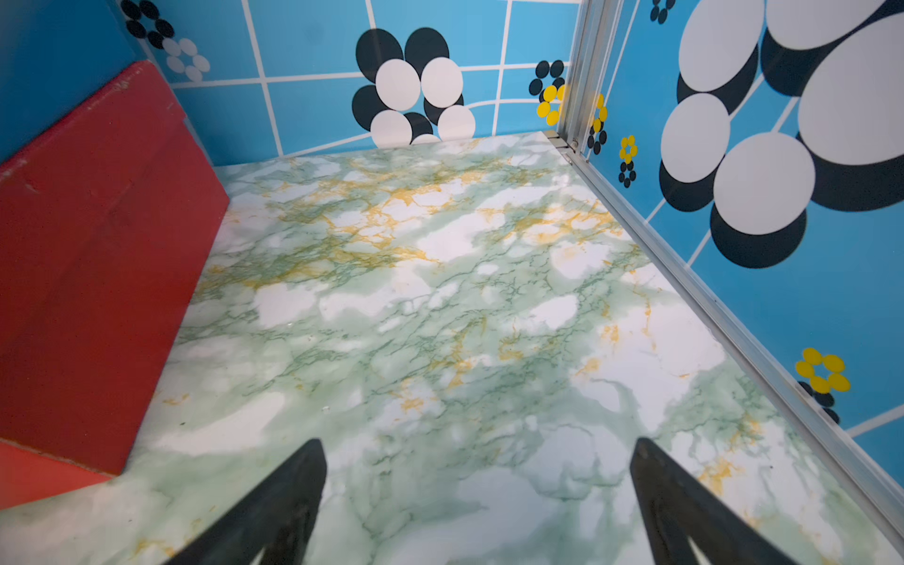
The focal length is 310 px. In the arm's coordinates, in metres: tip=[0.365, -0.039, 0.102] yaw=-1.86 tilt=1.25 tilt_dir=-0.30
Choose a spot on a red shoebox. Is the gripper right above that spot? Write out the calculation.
Red shoebox: pixel (114, 201)
Going straight down, the gripper lands at: (465, 519)
Offset right in the image ≈ -0.210 m
Offset up in the image ≈ 0.126 m
Image right, in the arm's axes = (cos(yaw), sin(yaw)) = (cos(-1.86), sin(-1.86)) = (-0.285, -0.958)
Image up, in the arm's axes = (-sin(yaw), cos(yaw)) = (0.958, -0.285)
Move = offset right × image right + offset up × image up = -0.210 × (-0.285, -0.958) + 0.126 × (0.958, -0.285) = (0.181, 0.165) m
New position = tip + move = (0.365, -0.039) + (0.181, 0.165) = (0.546, 0.126) m
Distance to move = √(0.181² + 0.165²) = 0.245 m
Lined up (within 0.02 m)? 0.245 ≥ 0.02, so no
